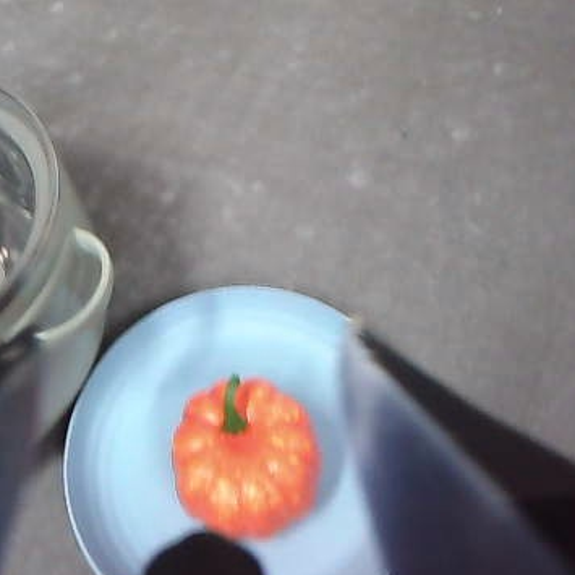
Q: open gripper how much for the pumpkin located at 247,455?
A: That'd be about 7.5 cm.
